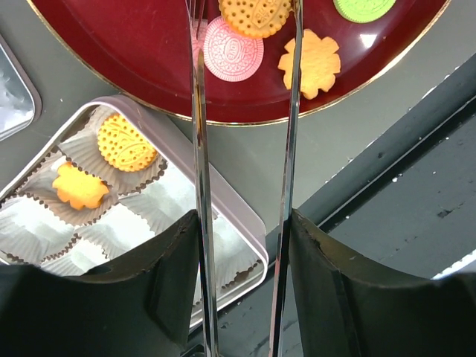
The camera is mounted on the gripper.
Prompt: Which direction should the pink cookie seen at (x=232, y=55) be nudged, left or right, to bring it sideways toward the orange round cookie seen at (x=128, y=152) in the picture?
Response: left

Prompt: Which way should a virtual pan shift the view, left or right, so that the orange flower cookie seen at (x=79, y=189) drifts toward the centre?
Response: left

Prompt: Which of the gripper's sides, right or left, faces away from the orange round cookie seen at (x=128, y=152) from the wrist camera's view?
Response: right

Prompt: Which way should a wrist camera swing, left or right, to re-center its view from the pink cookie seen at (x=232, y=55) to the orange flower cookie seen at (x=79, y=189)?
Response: left

